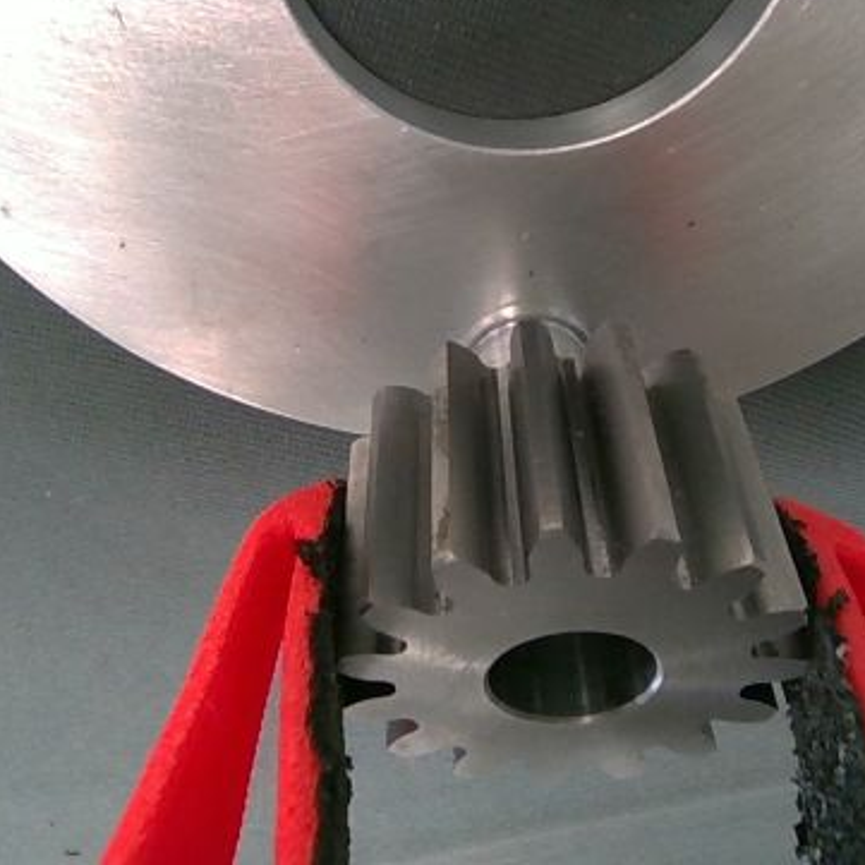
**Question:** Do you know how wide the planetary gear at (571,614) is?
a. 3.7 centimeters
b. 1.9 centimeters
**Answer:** a

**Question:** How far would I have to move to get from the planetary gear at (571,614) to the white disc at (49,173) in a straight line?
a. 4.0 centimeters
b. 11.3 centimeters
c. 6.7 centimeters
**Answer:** c

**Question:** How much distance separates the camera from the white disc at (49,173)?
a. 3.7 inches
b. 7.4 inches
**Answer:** a

